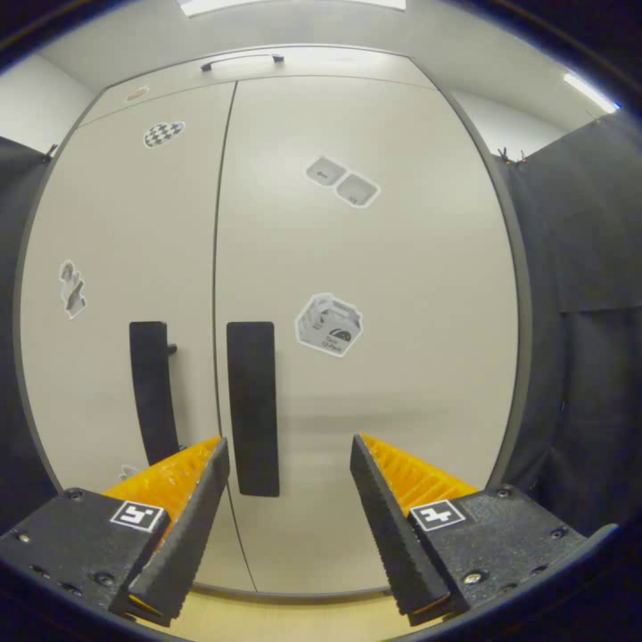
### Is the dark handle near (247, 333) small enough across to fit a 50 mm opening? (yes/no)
Yes

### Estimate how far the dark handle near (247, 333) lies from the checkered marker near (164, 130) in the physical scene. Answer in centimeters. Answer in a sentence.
The distance from the checkered marker near (164, 130) to the dark handle near (247, 333) is 26.7 cm.

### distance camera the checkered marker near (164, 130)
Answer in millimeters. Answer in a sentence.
In this image, the depth of the checkered marker near (164, 130) is roughly 214 mm.

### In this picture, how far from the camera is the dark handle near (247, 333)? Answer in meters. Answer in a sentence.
From where the picture was taken, the dark handle near (247, 333) is about 0.179 m away.

